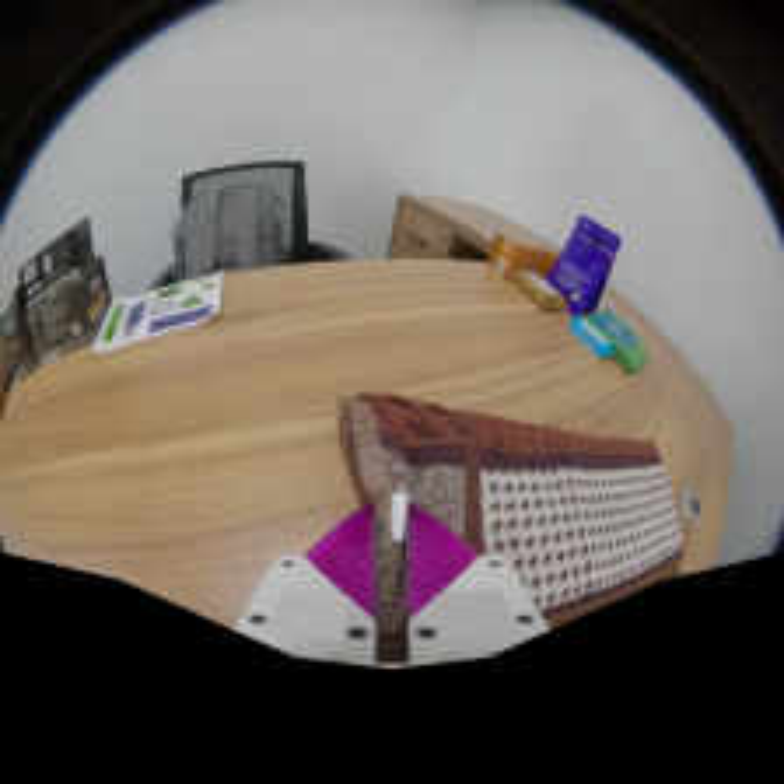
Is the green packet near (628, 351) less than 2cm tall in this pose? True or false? False.
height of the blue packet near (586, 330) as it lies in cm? 2.2cm.
